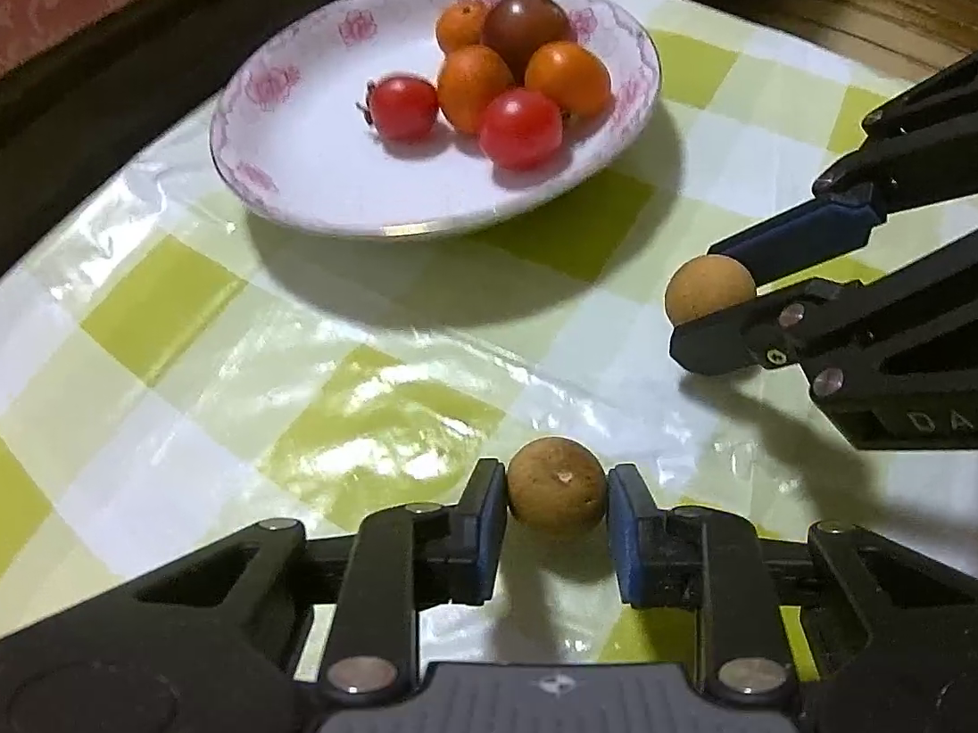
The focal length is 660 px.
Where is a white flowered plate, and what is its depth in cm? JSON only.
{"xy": [294, 148], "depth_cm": 25.6}
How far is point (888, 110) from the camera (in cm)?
16.8
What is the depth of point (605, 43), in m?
0.271
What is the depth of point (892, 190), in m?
0.161
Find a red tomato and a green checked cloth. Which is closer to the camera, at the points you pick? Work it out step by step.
Red tomato: at (518, 124), depth ≈ 22.7 cm
Green checked cloth: at (186, 370), depth ≈ 20.3 cm
Comparison: 20.3 < 22.7
Closer: green checked cloth
